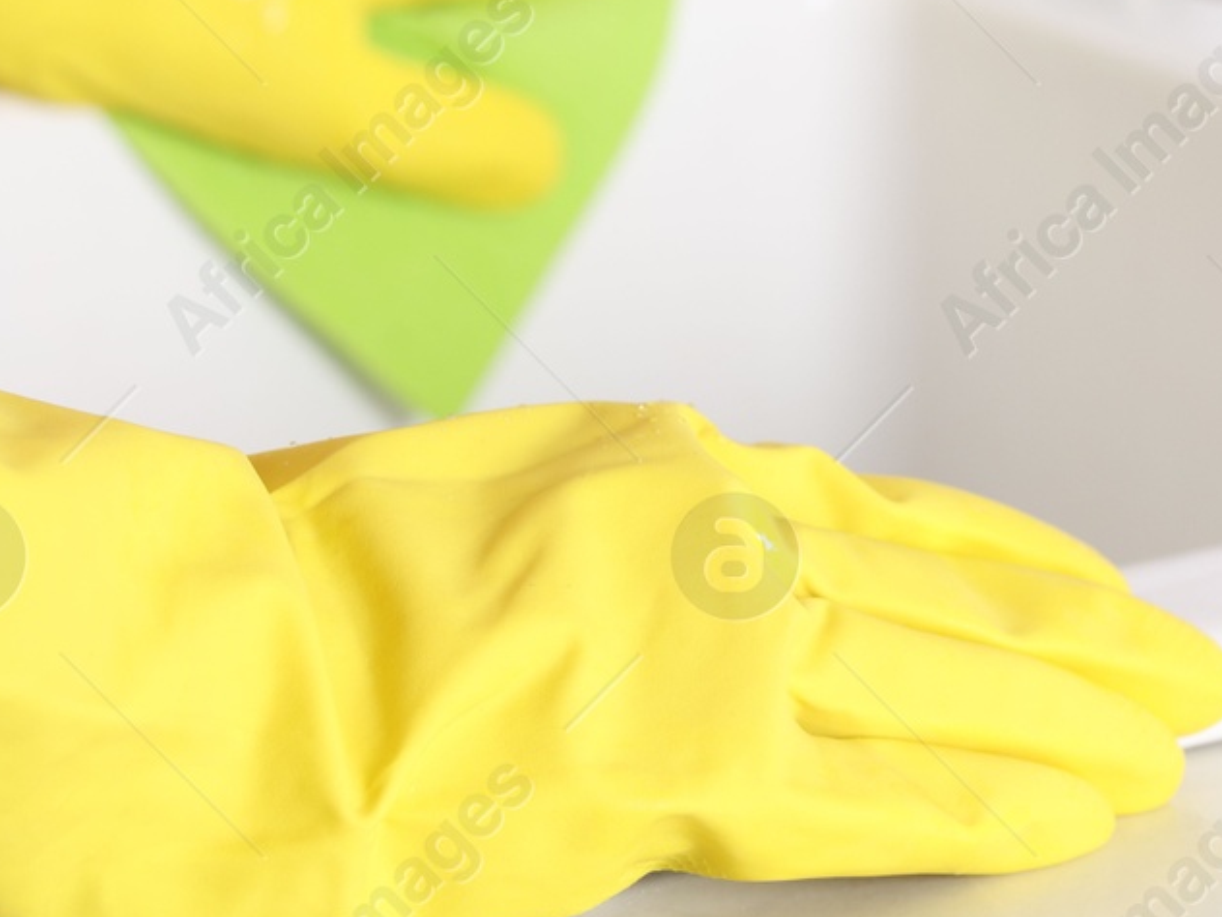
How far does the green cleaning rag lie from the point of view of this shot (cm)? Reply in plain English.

Estimated at 124.5 centimeters.

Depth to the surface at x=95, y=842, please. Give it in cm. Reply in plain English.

It's roughly 87.3 centimeters from the lens.

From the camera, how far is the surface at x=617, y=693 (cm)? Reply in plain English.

I'd estimate 90.9 centimeters.

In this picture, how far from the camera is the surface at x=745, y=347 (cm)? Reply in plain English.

Approximately 131.3 centimeters.

